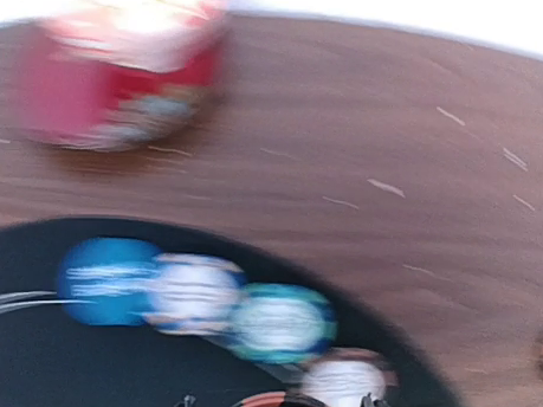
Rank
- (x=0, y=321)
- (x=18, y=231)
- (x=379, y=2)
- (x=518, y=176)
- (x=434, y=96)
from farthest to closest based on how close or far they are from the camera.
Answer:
(x=379, y=2)
(x=434, y=96)
(x=518, y=176)
(x=18, y=231)
(x=0, y=321)

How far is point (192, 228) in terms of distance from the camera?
0.223 m

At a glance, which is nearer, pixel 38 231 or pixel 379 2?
pixel 38 231

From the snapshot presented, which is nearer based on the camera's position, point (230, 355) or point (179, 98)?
point (230, 355)

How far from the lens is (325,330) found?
0.196 metres

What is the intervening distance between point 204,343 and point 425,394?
4.76 inches

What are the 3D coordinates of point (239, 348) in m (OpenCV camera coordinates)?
(-0.016, 0.071, 0.189)

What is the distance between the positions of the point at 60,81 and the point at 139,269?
0.161 metres

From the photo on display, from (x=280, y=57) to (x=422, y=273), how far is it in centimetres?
18.2

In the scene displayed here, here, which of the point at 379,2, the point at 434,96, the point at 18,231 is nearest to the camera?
the point at 18,231

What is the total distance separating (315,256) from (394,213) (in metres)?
0.057

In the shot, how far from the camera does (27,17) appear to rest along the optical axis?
30.3cm

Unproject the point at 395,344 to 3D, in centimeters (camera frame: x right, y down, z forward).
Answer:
(6.6, 7.6, 19.9)

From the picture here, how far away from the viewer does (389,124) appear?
0.867 feet

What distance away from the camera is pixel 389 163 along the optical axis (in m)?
0.251

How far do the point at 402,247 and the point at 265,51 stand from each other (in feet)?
0.567

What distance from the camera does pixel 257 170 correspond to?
0.242 meters

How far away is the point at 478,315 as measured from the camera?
0.210m

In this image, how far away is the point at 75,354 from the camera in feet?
0.611

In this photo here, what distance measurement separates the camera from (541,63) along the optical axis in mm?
316

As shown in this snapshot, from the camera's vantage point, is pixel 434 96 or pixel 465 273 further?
pixel 434 96

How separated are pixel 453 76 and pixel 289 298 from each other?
8.91 inches

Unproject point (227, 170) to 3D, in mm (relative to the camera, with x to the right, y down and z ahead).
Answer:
(-26, -20, 241)
